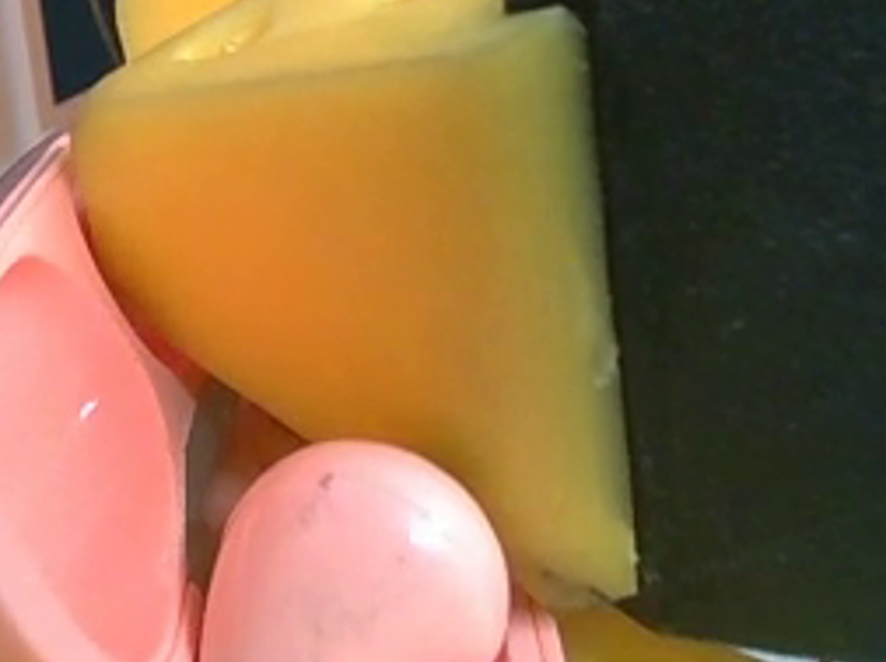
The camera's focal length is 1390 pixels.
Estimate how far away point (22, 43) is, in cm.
70.3
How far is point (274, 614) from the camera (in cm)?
6.6
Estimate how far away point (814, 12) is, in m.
0.057
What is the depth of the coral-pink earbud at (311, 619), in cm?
6.9
